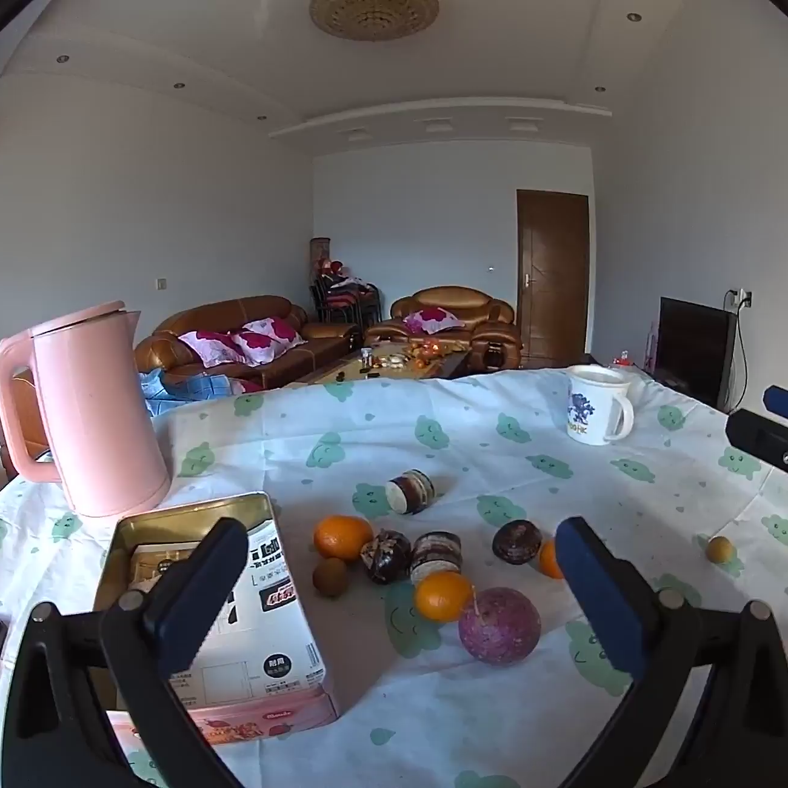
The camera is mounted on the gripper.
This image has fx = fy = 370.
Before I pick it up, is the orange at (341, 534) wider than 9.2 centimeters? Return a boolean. False
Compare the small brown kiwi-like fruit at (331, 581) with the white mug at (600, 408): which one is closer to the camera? The small brown kiwi-like fruit is the nearer one.
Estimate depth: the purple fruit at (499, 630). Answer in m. 0.175 meters from the camera.
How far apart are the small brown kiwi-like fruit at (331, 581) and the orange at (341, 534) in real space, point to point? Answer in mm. Close to 38 millimeters.
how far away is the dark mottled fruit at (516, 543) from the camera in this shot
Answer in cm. It's roughly 27.5 centimeters from the lens.
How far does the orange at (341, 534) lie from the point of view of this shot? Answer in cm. That's 27.0 centimeters.
